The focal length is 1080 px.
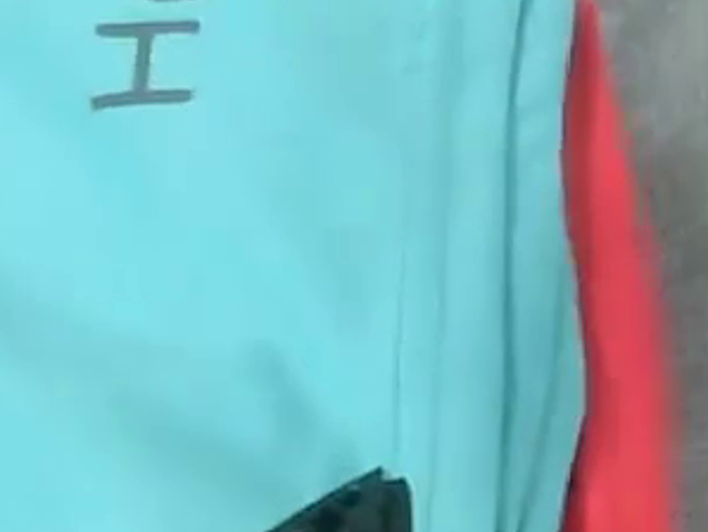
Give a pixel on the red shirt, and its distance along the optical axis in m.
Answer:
(616, 404), 0.198 m

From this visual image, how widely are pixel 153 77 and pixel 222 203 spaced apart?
0.026 m

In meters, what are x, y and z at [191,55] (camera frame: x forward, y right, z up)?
(0.194, -0.027, 0.036)

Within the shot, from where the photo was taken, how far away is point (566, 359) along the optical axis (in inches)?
7.40

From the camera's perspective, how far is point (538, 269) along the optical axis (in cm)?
18.7

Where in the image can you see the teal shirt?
(138, 283)

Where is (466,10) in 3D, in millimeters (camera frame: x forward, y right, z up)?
(195, 20, 45)

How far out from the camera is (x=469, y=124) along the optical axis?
189 mm

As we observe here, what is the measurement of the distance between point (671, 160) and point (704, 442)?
8.1cm

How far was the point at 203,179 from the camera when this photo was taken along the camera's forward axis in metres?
0.187

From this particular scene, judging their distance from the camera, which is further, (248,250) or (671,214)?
(671,214)

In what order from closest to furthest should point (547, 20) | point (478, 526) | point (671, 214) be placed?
1. point (478, 526)
2. point (547, 20)
3. point (671, 214)

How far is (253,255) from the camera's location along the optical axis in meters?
0.183

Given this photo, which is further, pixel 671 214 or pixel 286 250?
pixel 671 214

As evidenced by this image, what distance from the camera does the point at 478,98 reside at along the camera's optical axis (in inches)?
7.48

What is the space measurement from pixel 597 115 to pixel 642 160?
0.098 metres

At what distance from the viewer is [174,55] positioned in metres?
0.194

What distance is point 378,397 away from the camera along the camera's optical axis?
17.6 cm

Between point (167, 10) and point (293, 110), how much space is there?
0.029 meters
